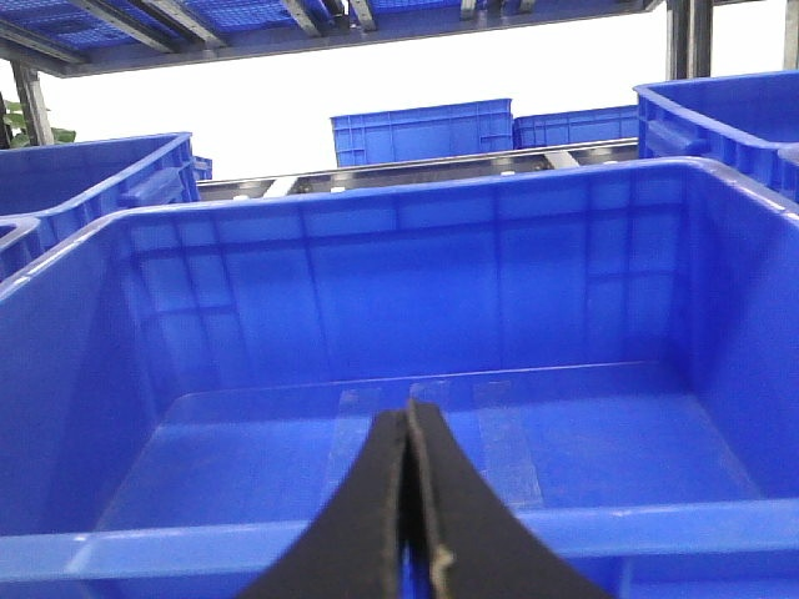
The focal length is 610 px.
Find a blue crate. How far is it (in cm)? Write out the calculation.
Position in the image: (476, 127)
Edges: (335, 142), (511, 124)
Apparent size = sqrt((511 - 335)^2 + (142 - 124)^2) = 177 px
True size ≈ 42.7 cm
Depth = focal length * true size / apparent size = 610 * 42.7 / 177 = 147.2 cm
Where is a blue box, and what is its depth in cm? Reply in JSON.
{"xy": [594, 318], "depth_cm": 46.7}
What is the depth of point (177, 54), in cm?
208.6
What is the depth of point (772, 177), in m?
0.442
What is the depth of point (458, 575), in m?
0.065
